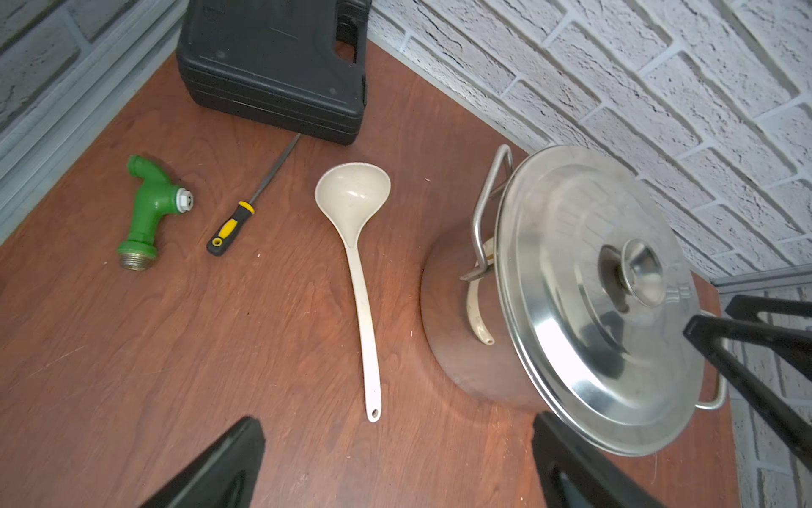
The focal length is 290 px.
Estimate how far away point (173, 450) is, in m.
0.254
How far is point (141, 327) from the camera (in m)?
0.265
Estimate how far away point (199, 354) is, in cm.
27.7
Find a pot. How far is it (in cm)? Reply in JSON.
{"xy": [556, 307], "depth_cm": 21.6}
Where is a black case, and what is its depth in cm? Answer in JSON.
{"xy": [263, 69], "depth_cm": 29.6}
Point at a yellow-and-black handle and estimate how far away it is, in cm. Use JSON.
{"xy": [224, 237], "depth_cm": 29.4}
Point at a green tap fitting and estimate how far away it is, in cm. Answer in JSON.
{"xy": [162, 198], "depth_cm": 27.4}
